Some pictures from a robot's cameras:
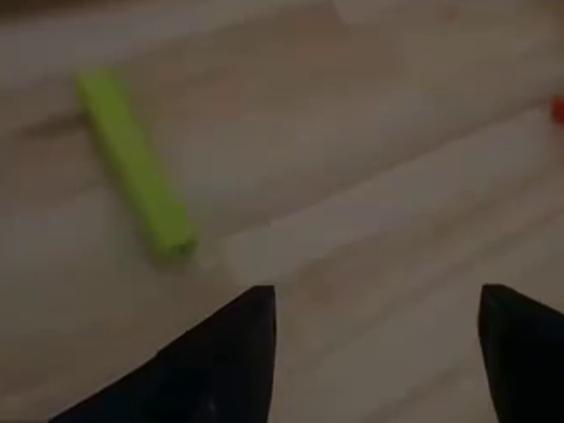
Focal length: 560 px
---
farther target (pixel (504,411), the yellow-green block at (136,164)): The yellow-green block at (136,164).
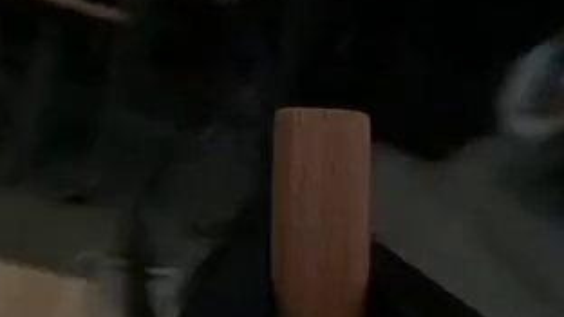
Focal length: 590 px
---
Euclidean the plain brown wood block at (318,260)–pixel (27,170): 2411mm.
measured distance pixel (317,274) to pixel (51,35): 2484mm.
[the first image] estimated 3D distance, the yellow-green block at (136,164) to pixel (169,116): 37mm.
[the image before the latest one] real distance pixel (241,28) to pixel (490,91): 129mm.
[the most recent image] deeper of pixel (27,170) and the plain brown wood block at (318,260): Pixel (27,170).
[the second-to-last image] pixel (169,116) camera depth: 233mm.
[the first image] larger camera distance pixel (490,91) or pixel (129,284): Pixel (490,91).
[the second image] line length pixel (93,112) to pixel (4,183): 580mm.
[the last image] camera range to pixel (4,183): 2126mm.
